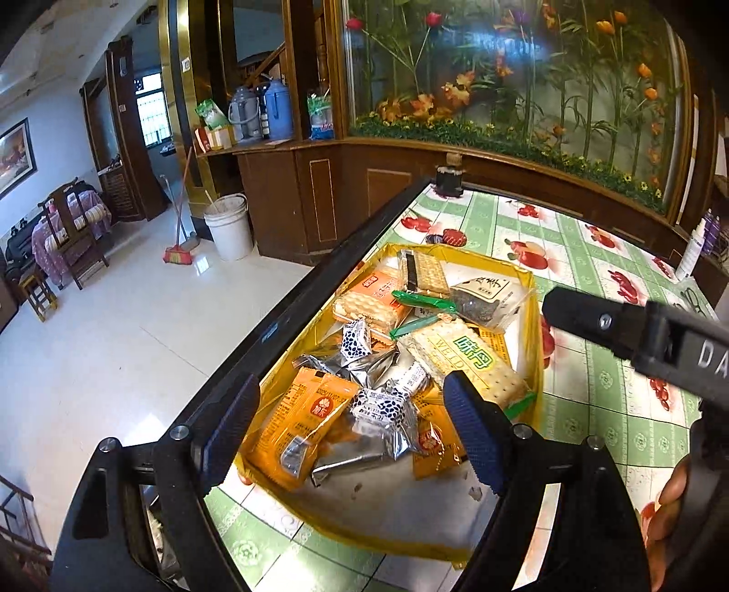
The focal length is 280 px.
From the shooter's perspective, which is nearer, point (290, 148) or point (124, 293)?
point (290, 148)

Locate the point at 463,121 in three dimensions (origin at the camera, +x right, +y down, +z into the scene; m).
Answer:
(0.511, -0.804, 1.020)

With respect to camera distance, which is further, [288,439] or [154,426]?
[154,426]

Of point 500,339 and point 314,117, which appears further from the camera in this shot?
point 314,117

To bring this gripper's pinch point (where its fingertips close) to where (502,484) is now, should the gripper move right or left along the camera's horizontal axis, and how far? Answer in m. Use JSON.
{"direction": "right", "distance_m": 0.040}

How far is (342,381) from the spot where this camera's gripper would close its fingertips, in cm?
5.8

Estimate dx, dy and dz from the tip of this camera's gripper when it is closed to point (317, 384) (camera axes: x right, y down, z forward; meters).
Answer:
(-0.023, 0.026, 0.060)

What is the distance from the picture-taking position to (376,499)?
6.14 inches

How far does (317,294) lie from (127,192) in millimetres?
3831

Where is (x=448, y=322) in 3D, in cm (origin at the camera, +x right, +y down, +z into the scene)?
(7.5, 1.8, 20.8)

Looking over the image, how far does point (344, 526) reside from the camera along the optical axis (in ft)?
0.464

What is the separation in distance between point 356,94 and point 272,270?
112.7 centimetres

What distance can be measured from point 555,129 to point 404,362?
1325 millimetres

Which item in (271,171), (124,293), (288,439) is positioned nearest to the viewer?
(288,439)

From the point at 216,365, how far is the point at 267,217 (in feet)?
2.967

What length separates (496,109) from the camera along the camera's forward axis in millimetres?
909

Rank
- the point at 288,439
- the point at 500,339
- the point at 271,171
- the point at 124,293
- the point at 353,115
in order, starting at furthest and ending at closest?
the point at 124,293
the point at 271,171
the point at 353,115
the point at 500,339
the point at 288,439

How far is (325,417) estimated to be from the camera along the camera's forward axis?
0.542ft

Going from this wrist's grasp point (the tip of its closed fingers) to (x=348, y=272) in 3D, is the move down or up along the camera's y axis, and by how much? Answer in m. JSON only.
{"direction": "up", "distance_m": 0.067}

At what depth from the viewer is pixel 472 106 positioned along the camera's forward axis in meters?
0.944

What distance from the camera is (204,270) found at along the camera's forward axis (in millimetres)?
1758

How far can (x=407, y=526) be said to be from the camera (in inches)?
5.46

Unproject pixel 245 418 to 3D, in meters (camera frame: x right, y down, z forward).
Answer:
(-0.038, 0.043, 0.089)

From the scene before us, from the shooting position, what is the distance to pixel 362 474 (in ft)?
0.561

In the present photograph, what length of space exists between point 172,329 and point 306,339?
147.8 cm

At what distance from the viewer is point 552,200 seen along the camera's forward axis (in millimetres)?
967

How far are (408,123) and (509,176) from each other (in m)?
0.523
